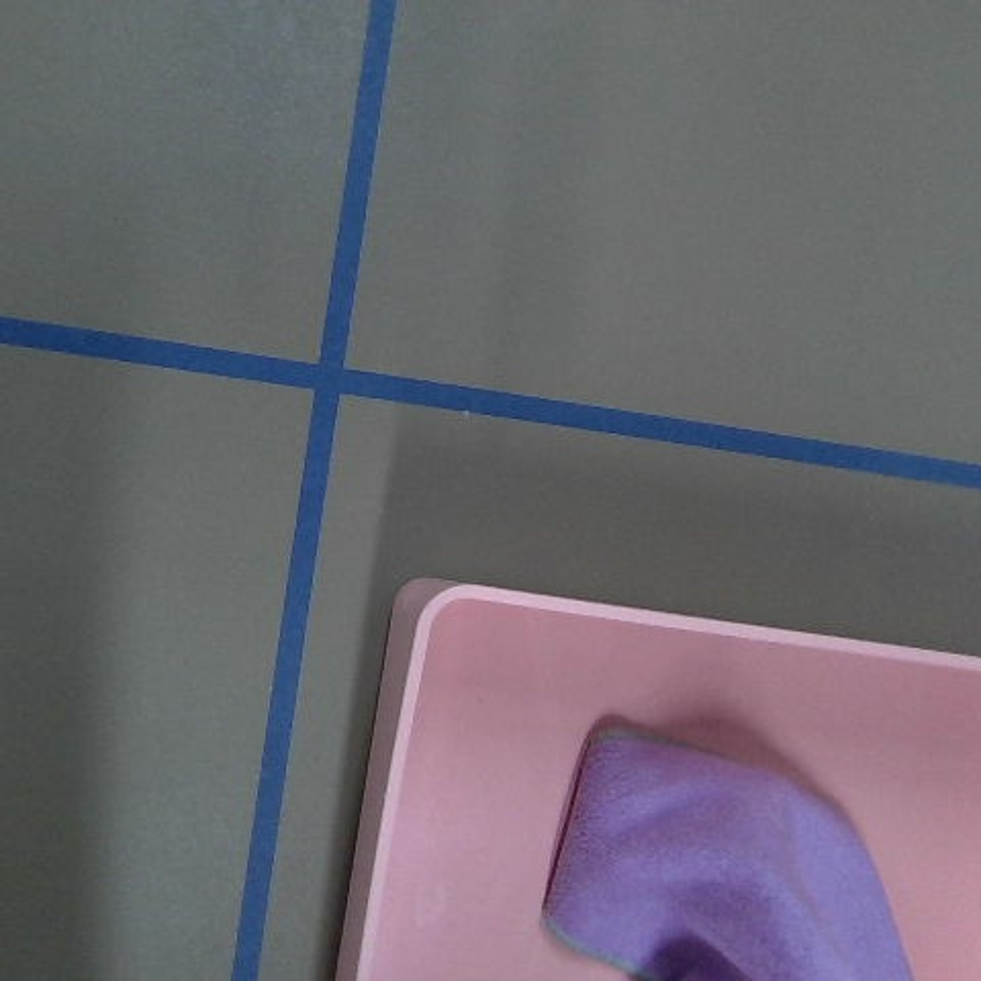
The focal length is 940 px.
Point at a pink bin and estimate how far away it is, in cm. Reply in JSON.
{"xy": [497, 679], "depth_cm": 38.4}
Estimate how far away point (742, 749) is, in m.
0.400
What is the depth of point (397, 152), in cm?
37.5
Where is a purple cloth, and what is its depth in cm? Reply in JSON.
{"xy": [702, 869], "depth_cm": 35.6}
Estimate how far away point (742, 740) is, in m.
0.400
